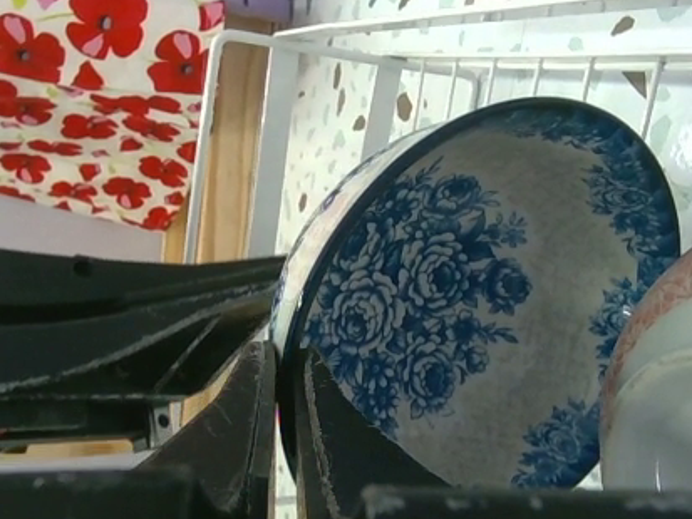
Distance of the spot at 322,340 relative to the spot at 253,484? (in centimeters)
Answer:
8.3 cm.
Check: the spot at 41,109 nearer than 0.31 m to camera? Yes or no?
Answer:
No.
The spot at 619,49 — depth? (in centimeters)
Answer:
26.7 cm.
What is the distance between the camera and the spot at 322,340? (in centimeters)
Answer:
15.3 cm.
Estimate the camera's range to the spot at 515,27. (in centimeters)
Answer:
32.3 cm.
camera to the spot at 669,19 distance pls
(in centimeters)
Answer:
24.6 cm.
